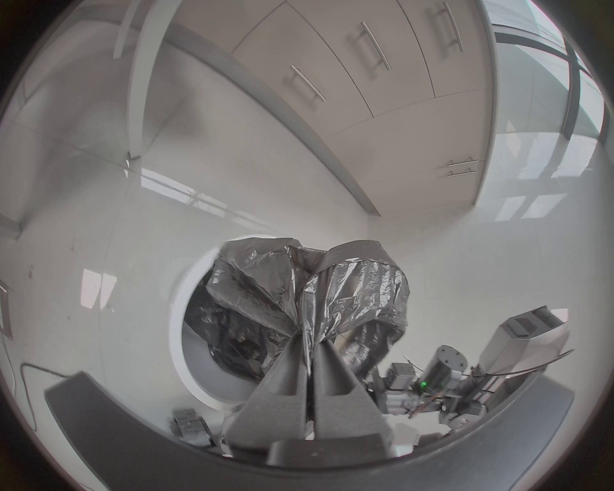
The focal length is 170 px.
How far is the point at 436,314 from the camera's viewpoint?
0.78m

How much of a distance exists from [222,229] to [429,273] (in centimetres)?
110.0

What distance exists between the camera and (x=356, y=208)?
110.4cm

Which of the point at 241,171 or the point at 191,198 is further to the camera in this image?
the point at 241,171

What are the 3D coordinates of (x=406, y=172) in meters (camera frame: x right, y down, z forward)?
(0.486, -0.360, 0.689)

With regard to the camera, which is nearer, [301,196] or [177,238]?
[177,238]

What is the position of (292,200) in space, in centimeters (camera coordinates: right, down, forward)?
(-5.5, -17.0, 60.7)

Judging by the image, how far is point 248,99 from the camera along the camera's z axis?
0.46 meters

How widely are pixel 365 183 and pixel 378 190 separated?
105 millimetres

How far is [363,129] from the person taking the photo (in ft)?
1.71

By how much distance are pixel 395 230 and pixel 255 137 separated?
1029 millimetres

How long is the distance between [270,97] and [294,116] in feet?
0.41

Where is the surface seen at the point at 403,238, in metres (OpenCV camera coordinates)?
(0.658, -0.049, 1.033)

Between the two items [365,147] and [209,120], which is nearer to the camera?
[209,120]

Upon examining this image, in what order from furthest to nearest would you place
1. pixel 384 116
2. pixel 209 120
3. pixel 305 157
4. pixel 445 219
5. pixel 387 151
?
pixel 445 219 → pixel 305 157 → pixel 387 151 → pixel 384 116 → pixel 209 120

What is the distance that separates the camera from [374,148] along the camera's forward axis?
60.1 centimetres

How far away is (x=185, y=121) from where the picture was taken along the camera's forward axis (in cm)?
30.9

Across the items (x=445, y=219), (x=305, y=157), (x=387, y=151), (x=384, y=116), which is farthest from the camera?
(x=445, y=219)

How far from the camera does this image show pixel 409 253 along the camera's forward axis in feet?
3.21

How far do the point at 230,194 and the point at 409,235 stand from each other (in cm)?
107.9

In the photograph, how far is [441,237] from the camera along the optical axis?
0.86m

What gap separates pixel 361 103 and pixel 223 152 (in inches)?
18.22

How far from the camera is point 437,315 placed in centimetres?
77.3
